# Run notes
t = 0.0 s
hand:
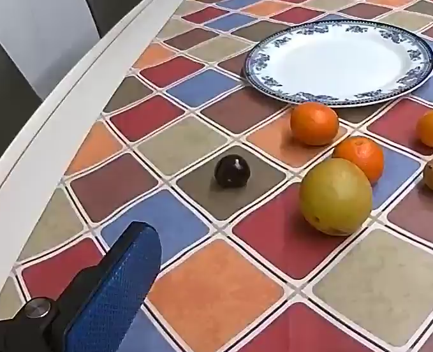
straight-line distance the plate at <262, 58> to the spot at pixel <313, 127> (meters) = 0.176
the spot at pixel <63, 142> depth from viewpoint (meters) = 0.418
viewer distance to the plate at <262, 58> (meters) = 0.449
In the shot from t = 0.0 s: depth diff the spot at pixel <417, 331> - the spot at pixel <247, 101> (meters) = -0.213
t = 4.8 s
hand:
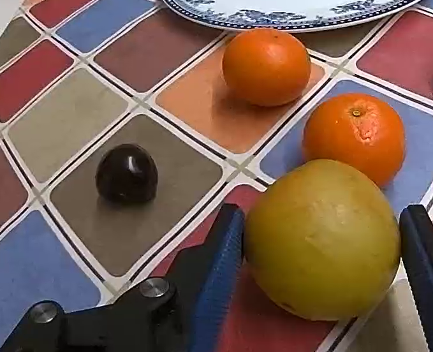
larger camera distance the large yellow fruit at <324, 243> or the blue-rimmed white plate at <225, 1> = blue-rimmed white plate
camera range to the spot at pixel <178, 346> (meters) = 0.072
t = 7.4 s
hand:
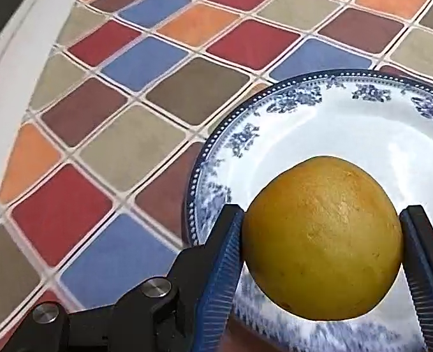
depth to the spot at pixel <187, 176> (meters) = 0.274
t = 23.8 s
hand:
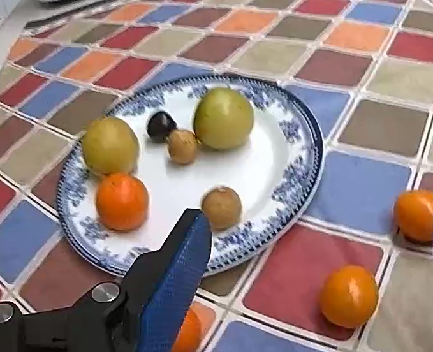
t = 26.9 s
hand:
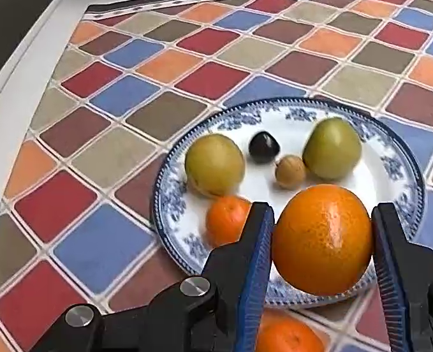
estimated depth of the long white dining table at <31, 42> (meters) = 0.623
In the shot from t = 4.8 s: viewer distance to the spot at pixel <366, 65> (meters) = 0.187
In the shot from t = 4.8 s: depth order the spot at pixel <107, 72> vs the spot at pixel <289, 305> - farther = spot at pixel <107, 72>
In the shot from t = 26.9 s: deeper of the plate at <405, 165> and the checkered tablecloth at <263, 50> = checkered tablecloth
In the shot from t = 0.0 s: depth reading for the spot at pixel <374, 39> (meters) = 0.446
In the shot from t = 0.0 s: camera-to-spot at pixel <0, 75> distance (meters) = 0.795
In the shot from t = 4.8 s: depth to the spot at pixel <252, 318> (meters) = 0.134
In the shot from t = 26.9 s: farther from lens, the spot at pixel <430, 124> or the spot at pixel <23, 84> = spot at pixel <23, 84>
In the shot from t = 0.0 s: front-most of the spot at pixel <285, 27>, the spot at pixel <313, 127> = spot at pixel <313, 127>
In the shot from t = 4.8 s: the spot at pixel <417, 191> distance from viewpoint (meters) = 0.142
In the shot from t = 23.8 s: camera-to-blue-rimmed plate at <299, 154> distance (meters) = 0.285
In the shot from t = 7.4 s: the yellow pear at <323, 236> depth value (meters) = 0.094
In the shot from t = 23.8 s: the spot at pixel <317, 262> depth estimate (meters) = 0.234
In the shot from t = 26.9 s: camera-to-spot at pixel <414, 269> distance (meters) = 0.082
